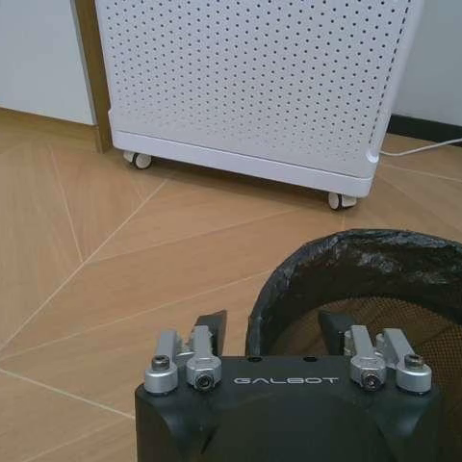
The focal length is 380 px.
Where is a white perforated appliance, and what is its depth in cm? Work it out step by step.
Location: (269, 89)
Edge pixels: (111, 103), (391, 103)
Span in the image = 391 − 111 = 280 px
Actual span ≈ 53.9 cm
Distance from the camera = focal length × actual span ÷ span in the image = 380 × 53.9 ÷ 280 = 73.2 cm
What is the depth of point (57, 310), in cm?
54.6
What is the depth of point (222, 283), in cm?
61.8
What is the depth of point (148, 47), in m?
0.680
